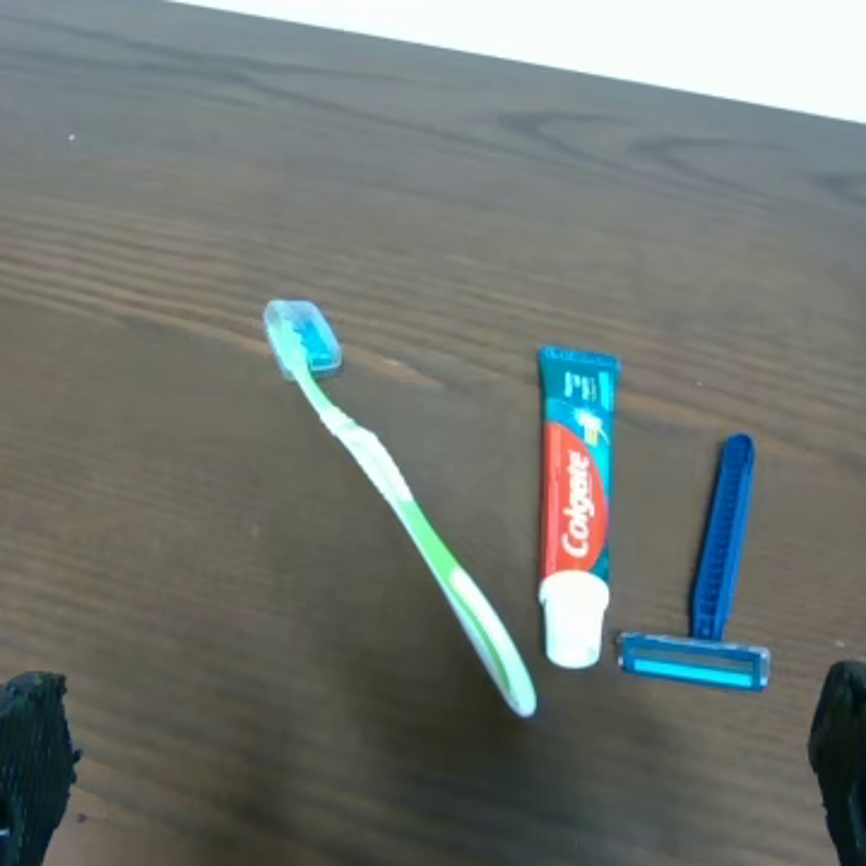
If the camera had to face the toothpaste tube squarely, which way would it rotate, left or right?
Right
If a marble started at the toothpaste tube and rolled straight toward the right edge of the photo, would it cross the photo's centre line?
No
